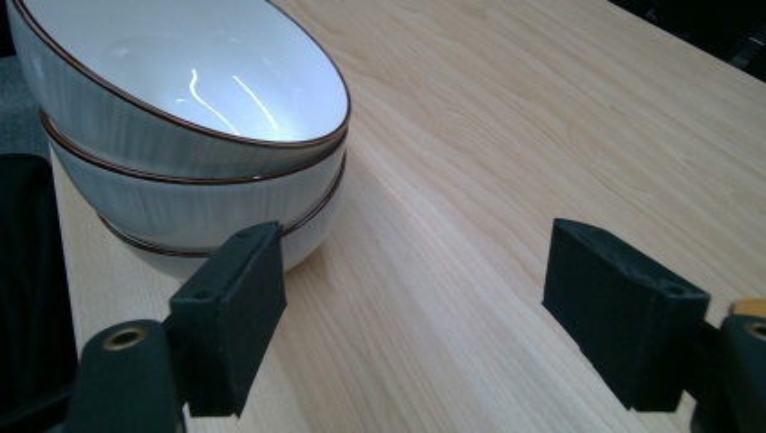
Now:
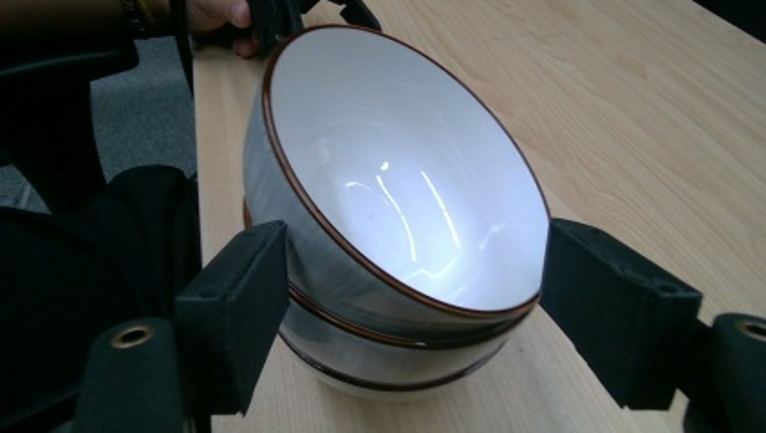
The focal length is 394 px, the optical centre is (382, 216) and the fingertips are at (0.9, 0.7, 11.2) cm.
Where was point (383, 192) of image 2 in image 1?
[198, 100]
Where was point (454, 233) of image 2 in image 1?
[273, 122]
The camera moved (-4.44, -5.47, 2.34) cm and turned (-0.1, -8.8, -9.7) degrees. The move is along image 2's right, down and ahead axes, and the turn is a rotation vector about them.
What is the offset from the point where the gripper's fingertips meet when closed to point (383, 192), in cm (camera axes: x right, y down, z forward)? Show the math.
In image 1: (198, 100)
Lens distortion: small
Without the rotation = (198, 100) rotated by (0.1, 8.8, 9.7) degrees = (287, 83)
Parallax in y = 83 - 192 = -109 px
Pixels from centre = 83 - 216 = -133 px
Depth = (focal length * move down - pixels from centre * move ahead) / parallax = (394 * (-5.47) - (-133) * 2.34) / (-109) = (-2155.18 - (-311.22)) / (-109) = -1843.96 / (-109) = 16.9 cm
Right of the camera = (x - centre x) * depth / focal length = (383 - 382) * 16.9 / 394 = 0.0 cm
Down from the camera = (y - centre y) * depth / focal length = (192 - 216) * 16.9 / 394 = -1.0 cm
Offset = (right, down, depth) - fingertips = (0.0, -1.0, 16.9) - (0.9, 0.7, 11.2) = (-0.9, -1.7, 5.7) cm
Is that point where the fingertips would close? no
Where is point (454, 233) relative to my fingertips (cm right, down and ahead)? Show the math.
In image 1: (273, 122)
Lens distortion: small
Without the rotation = (273, 122) rotated by (0.1, 8.8, 9.7) degrees = (352, 112)
Parallax in y = 112 - 233 = -121 px
Pixels from centre = 112 - 216 = -104 px
Depth = (focal length * move down - pixels from centre * move ahead) / parallax = (394 * (-5.47) - (-104) * 2.34) / (-121) = (-2155.18 - (-243.36)) / (-121) = -1911.82 / (-121) = 15.8 cm
Right of the camera = (x - centre x) * depth / focal length = (454 - 382) * 15.8 / 394 = 2.9 cm
Down from the camera = (y - centre y) * depth / focal length = (233 - 216) * 15.8 / 394 = 0.7 cm
Offset = (right, down, depth) - fingertips = (2.9, 0.7, 15.8) - (0.9, 0.7, 11.2) = (2.0, 0.0, 4.6) cm
Is that point where the fingertips would close? no
